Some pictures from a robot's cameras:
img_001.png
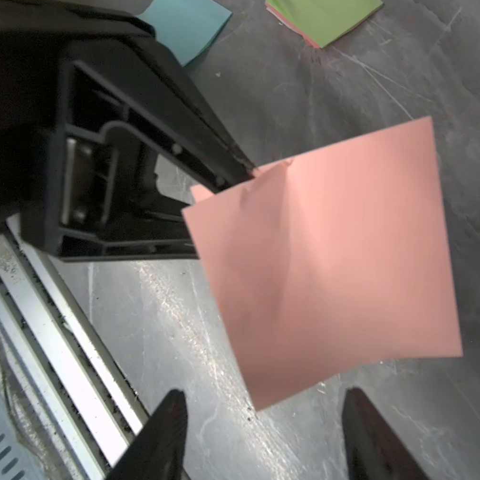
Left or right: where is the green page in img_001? Right
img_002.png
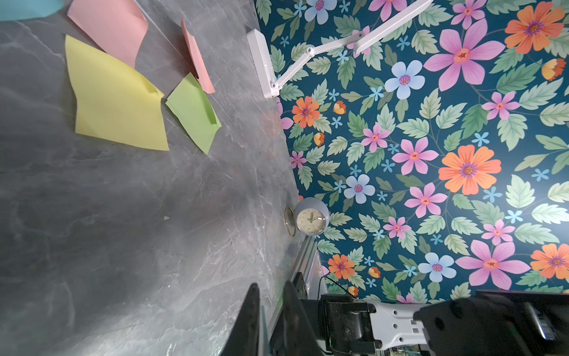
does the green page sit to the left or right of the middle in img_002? Left
